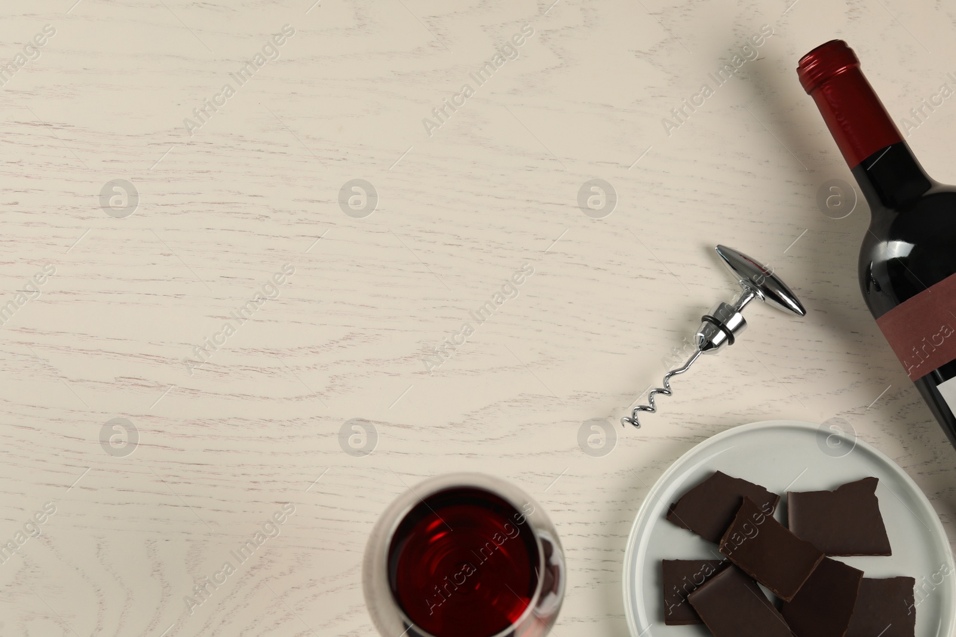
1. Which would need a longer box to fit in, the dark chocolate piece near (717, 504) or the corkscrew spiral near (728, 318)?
The corkscrew spiral
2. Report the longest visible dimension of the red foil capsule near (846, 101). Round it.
Approximately 2 in
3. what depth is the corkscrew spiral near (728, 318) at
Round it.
Approximately 17 in
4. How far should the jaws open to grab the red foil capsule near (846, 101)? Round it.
Approximately 1 in
